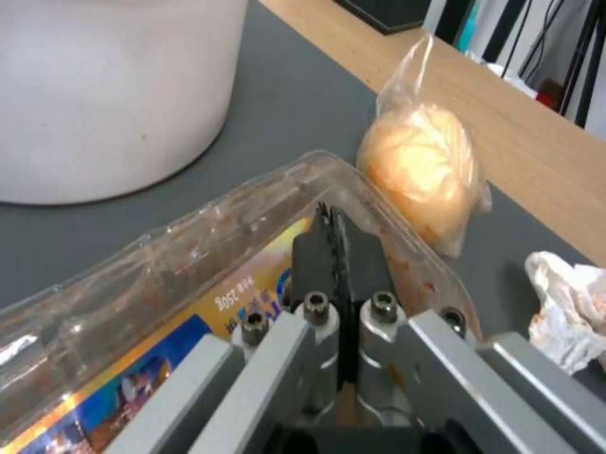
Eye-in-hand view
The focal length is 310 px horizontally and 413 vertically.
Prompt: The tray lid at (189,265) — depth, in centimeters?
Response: 14.9 centimeters.

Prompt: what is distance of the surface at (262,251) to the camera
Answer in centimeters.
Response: 15.9 centimeters.

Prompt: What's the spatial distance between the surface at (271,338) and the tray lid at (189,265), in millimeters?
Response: 85 millimeters.

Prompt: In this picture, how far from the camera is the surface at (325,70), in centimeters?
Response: 31.9 centimeters.

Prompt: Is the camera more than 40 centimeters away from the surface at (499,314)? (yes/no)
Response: No.

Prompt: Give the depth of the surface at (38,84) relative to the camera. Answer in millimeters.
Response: 119 millimeters.

